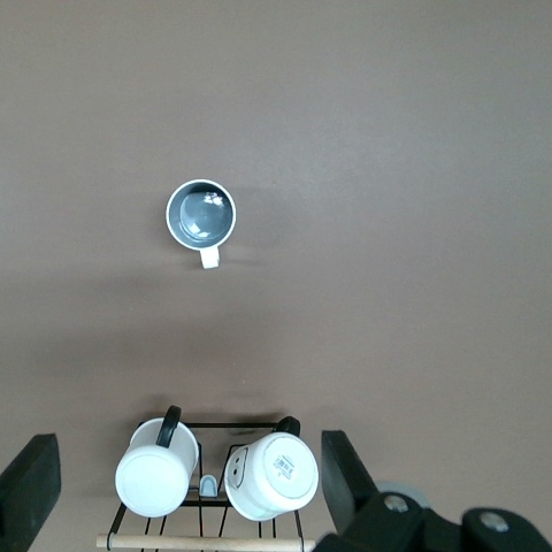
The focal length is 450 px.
1. need to line up on the cup near 156,466, how much each way
(in millimetres)
left by 59 millimetres / down by 197 millimetres
